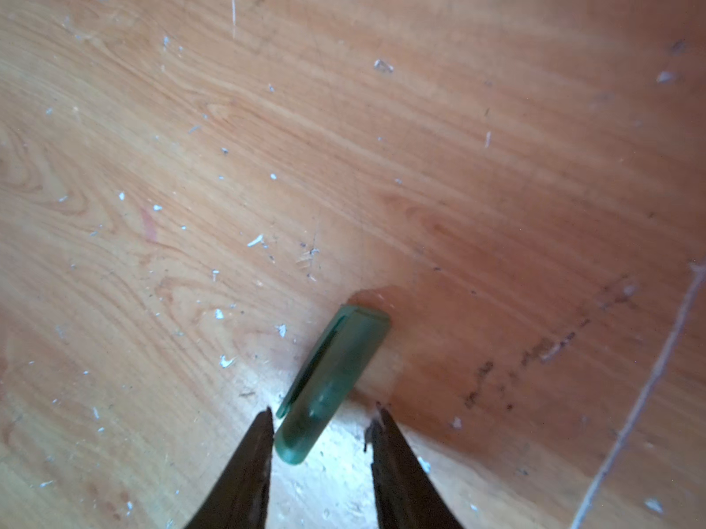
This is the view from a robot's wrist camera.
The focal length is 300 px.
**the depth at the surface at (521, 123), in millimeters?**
92

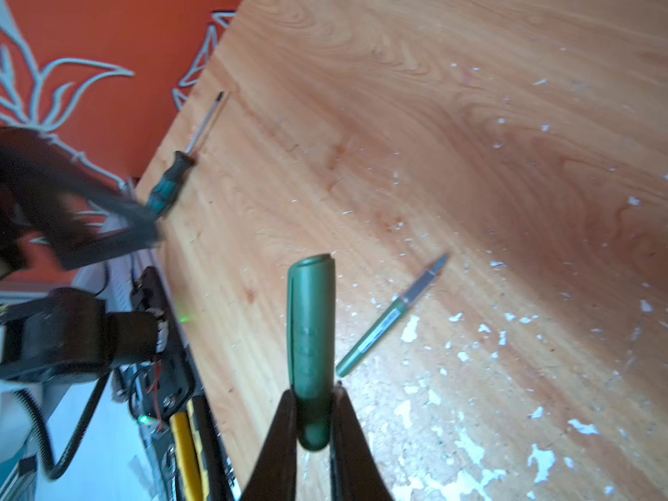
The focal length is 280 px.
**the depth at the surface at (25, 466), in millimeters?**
519

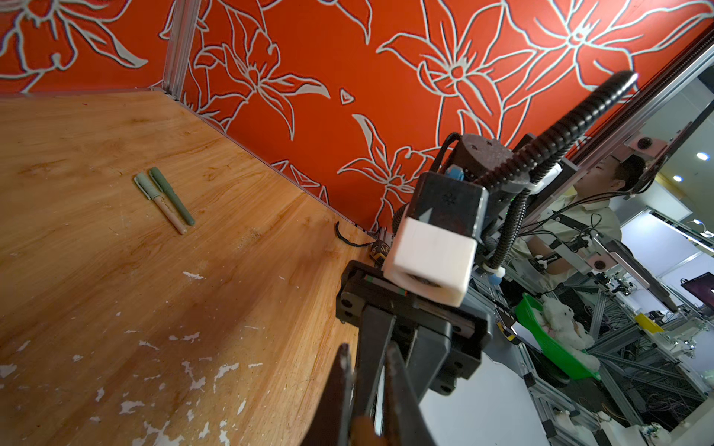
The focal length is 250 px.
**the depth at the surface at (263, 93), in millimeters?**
698

